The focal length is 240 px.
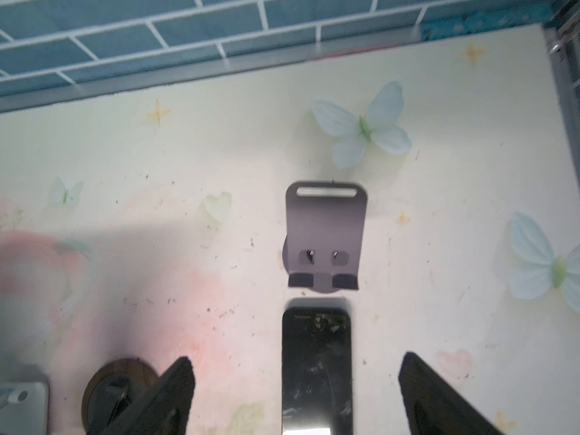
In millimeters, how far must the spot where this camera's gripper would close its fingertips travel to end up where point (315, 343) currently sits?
175

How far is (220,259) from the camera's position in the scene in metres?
0.281

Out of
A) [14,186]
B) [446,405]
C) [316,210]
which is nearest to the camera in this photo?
[446,405]

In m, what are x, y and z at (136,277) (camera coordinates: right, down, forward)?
(-0.181, 0.066, 0.285)

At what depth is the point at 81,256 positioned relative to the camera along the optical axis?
29.5cm

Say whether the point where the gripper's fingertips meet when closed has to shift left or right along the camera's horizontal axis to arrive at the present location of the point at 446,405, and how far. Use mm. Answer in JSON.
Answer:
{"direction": "right", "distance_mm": 43}

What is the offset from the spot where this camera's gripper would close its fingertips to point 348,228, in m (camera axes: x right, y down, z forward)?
(0.044, -0.046, 0.094)

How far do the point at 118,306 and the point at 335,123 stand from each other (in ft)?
1.063

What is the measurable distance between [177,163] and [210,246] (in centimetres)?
10.6

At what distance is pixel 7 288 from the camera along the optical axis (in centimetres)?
29.8

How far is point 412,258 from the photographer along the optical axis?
265 millimetres

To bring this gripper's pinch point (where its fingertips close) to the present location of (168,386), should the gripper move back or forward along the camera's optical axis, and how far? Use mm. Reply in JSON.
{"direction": "back", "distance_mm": 17}

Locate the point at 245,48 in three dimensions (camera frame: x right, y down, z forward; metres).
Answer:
(-0.055, -0.197, 0.312)

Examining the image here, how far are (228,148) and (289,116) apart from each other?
82 mm

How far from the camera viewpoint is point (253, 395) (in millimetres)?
256

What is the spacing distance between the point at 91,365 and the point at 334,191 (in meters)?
0.329

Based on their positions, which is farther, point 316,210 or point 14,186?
point 14,186

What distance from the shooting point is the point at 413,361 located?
0.276 feet

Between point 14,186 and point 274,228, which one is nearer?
point 274,228

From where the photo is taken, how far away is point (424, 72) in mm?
294

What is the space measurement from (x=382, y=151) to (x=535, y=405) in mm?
286

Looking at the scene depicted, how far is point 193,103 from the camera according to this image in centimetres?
31.2

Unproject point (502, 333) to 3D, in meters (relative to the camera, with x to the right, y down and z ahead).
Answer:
(0.220, 0.111, 0.248)

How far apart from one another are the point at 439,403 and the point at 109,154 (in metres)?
0.386

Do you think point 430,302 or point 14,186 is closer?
point 430,302

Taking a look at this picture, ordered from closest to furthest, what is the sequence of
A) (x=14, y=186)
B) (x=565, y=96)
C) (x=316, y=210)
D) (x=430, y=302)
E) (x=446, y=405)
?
(x=446, y=405) → (x=316, y=210) → (x=430, y=302) → (x=565, y=96) → (x=14, y=186)

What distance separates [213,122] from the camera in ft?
1.009
